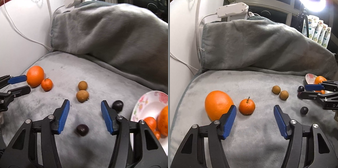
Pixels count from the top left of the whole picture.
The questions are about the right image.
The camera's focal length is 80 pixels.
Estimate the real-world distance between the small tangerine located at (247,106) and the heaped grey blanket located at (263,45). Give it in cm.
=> 20.8 centimeters.
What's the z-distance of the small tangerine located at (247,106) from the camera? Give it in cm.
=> 16.8 centimeters.
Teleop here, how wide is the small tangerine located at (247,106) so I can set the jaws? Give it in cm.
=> 4.1 centimeters.
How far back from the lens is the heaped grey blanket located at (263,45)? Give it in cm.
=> 24.9 centimeters.
